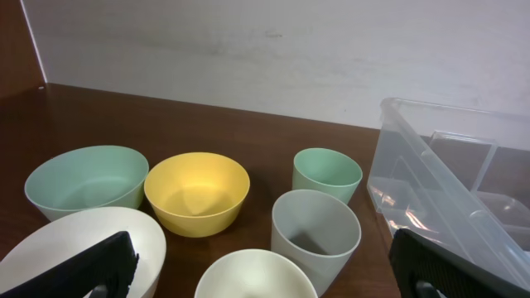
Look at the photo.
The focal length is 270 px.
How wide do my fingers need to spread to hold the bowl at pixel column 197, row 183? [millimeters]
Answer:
116 millimeters
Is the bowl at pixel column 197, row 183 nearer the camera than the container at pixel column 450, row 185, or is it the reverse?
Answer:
The container
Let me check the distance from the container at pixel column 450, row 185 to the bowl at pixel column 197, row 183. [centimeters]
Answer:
28.8 centimeters
